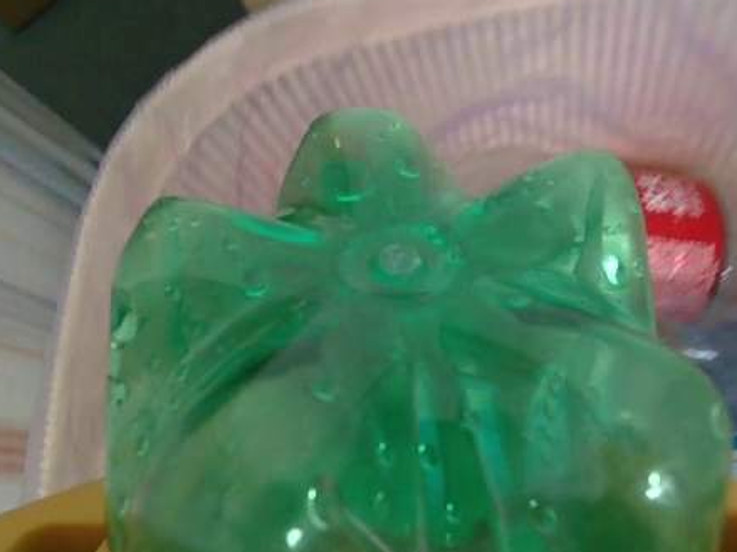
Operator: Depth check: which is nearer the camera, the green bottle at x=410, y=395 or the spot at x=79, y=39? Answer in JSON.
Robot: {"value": "green bottle at x=410, y=395"}
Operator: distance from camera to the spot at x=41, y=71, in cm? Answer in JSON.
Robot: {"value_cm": 165.4}
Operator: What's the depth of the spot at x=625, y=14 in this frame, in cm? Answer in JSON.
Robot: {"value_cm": 18.9}
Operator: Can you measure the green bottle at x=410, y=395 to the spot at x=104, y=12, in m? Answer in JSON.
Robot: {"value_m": 1.850}
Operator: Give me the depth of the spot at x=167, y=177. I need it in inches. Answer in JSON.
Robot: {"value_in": 8.2}
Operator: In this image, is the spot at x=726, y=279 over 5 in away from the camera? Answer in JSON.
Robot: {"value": true}
